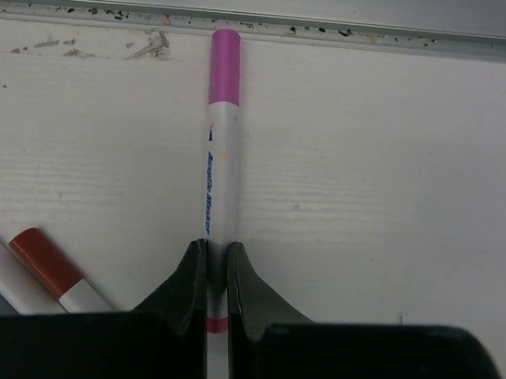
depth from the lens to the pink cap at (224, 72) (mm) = 145
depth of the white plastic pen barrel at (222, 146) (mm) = 143
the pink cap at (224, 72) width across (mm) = 12
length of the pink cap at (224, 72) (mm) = 29
